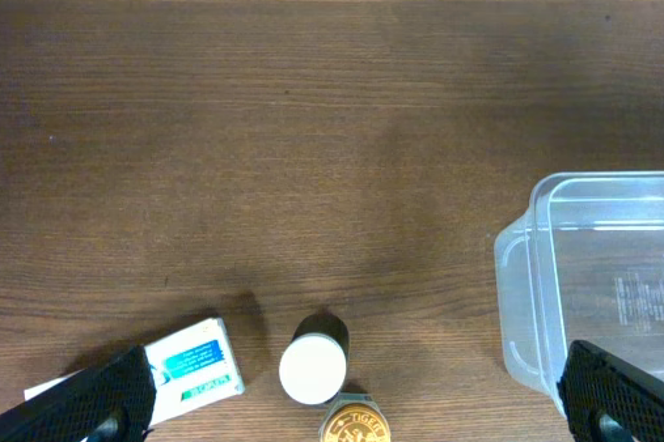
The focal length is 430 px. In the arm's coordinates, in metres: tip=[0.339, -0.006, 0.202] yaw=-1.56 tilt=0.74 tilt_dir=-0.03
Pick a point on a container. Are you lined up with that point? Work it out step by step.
Container: pixel (638, 253)
Spot straight below the gripper: (350, 352)
Gap right in the image: about 0.223 m
Gap up in the image: about 0.071 m
Image right, in the arm's axes = (cos(yaw), sin(yaw)) = (cos(-1.56), sin(-1.56)) = (0.011, -1.000)
Image up, in the arm's axes = (-sin(yaw), cos(yaw)) = (1.000, 0.011)
Move = gap right * image right + gap up * image up = 0.223 * (0.011, -1.000) + 0.071 * (1.000, 0.011) = (0.073, -0.222) m
Target = tip + move = (0.339, -0.006) + (0.073, -0.222) = (0.412, -0.228) m
Length of the move = sqrt(0.073^2 + (-0.222)^2) = 0.234 m
Lined up (within 0.02 m)? 0.234 >= 0.02, so no
